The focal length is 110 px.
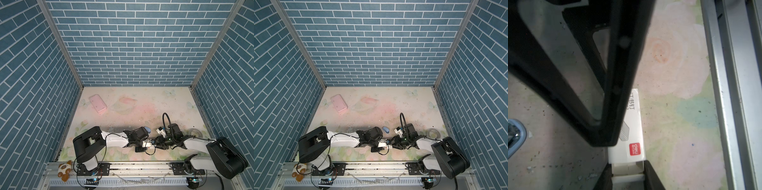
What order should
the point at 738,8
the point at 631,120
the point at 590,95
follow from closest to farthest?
the point at 631,120 < the point at 590,95 < the point at 738,8

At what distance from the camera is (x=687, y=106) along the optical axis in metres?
0.107

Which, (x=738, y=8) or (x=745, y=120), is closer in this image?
(x=745, y=120)

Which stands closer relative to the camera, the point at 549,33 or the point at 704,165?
the point at 704,165

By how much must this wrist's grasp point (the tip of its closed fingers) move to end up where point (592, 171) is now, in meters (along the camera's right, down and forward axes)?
(-0.032, 0.009, 0.003)

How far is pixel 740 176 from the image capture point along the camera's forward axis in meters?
0.097

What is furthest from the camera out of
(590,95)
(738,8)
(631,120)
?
(738,8)

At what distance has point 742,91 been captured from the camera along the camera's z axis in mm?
112

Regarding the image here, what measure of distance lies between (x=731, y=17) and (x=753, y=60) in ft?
0.157

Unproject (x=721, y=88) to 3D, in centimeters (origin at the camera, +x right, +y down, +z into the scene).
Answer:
(8.4, -0.6, 11.2)

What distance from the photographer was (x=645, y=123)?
0.336 ft

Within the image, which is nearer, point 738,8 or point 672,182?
point 672,182

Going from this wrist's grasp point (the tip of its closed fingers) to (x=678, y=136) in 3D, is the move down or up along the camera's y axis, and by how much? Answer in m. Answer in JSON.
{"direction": "up", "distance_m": 0.021}

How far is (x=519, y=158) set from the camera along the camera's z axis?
9.3 centimetres

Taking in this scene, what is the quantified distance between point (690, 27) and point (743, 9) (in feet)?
0.186

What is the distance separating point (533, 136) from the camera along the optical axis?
0.097m

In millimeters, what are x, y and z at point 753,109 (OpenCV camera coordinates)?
(112, 13, 109)

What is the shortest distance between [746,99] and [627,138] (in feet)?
0.391

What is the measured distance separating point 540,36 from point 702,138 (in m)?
0.196

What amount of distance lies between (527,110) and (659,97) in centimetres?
13.5

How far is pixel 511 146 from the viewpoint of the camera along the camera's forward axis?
0.297ft

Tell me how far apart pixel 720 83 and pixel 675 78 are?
44 mm

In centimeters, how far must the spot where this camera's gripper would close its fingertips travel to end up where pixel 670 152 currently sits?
4.2

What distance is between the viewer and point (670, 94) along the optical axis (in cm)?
10.9

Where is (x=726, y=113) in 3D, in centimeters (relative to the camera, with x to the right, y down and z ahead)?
(8.7, 1.7, 10.7)

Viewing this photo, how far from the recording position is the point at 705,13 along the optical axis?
0.127 meters

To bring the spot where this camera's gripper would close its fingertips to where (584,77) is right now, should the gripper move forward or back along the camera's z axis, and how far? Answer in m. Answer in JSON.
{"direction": "forward", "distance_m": 0.020}
